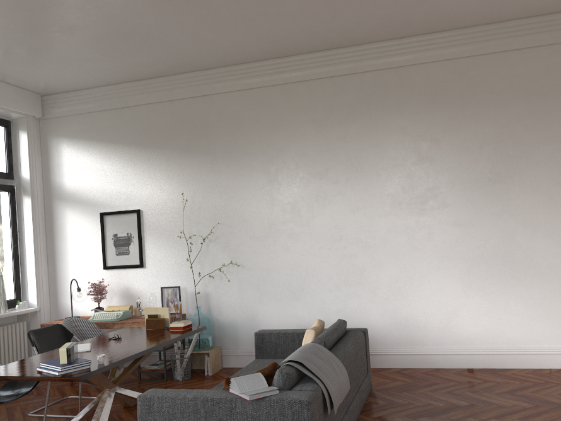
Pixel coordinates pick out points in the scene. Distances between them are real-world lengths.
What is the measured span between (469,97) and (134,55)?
4.04 m

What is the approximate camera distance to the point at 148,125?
25.7 feet

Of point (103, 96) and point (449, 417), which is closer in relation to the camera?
point (449, 417)

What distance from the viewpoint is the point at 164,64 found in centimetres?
727

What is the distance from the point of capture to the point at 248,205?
737 centimetres

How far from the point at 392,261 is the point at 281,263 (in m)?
1.42

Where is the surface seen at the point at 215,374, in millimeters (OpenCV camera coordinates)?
(-816, 2073, 6989)

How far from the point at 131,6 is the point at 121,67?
191 centimetres

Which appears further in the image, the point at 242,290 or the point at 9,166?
the point at 9,166

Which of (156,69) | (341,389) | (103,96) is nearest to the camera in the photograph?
(341,389)

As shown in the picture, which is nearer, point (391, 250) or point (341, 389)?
point (341, 389)

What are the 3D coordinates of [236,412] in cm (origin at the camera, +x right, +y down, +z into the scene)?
(-28, 131, 359)

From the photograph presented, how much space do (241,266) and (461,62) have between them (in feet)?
12.2

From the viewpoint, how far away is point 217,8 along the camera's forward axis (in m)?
5.66

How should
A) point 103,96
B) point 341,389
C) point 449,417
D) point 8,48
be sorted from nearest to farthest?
point 341,389 < point 449,417 < point 8,48 < point 103,96

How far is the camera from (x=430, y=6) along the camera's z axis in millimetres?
5958

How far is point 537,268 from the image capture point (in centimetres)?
634

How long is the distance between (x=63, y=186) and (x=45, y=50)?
91.4 inches

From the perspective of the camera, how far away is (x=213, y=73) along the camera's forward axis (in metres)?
7.54

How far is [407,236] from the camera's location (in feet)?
22.2

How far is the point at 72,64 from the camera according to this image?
7.04 m

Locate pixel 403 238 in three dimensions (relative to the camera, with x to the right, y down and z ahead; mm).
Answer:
(1491, 342, 6783)

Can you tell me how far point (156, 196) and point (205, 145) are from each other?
3.28 ft
